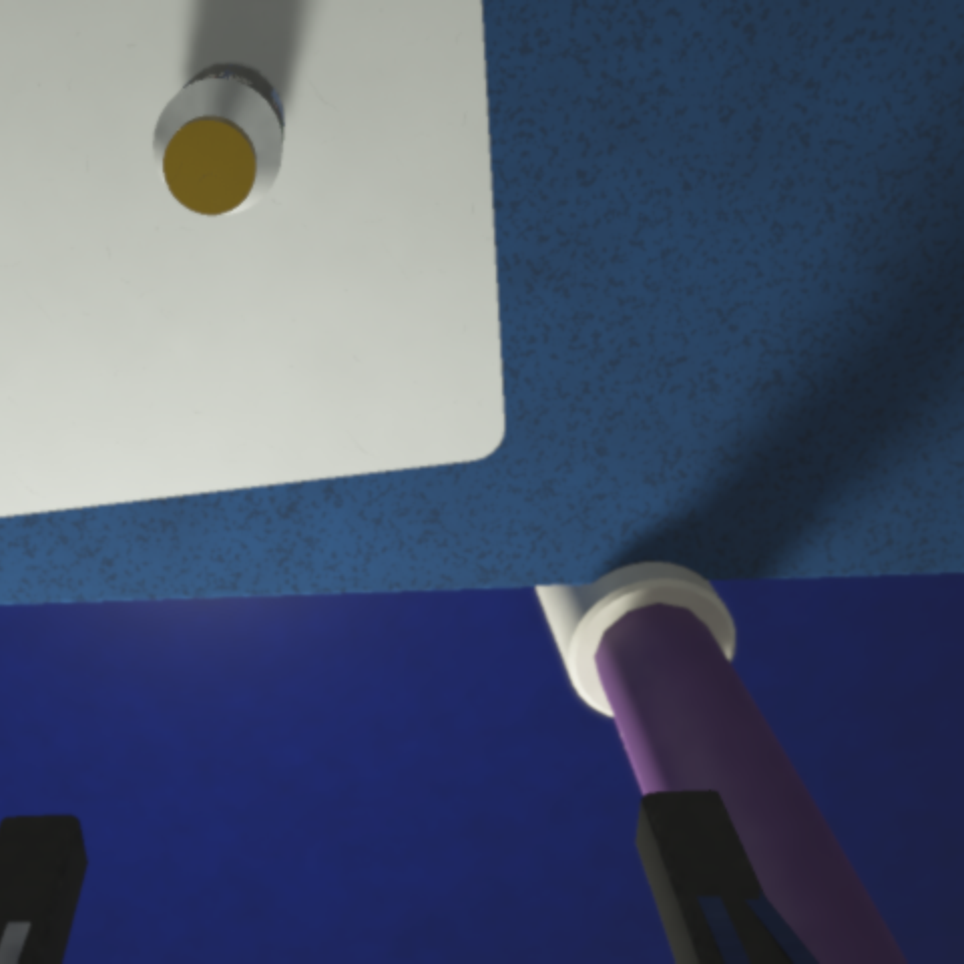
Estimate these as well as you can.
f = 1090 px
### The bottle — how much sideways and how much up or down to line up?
left: 39 millimeters; up: 35 millimeters

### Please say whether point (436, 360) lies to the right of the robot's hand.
yes

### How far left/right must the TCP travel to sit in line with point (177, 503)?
left: 82 millimeters

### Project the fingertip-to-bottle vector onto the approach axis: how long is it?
approx. 264 millimeters

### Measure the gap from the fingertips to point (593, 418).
approx. 439 millimeters

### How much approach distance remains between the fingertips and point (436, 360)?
approx. 400 millimeters

